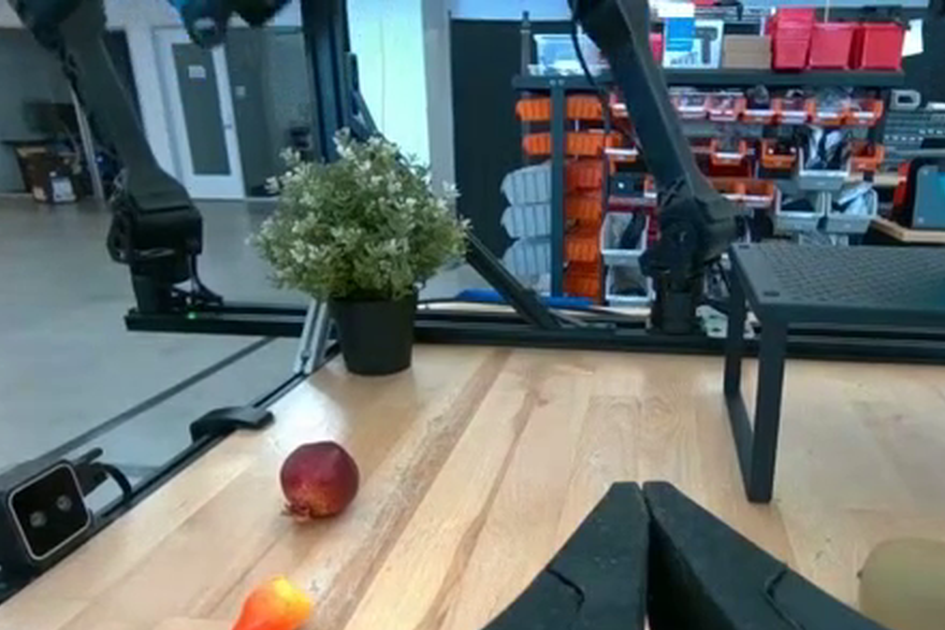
### How broad is the fruit at pixel [321, 476]?
4.5 centimetres

### How far away does the fruit at pixel [321, 476] sit from the point where this was shot?
42.4 centimetres

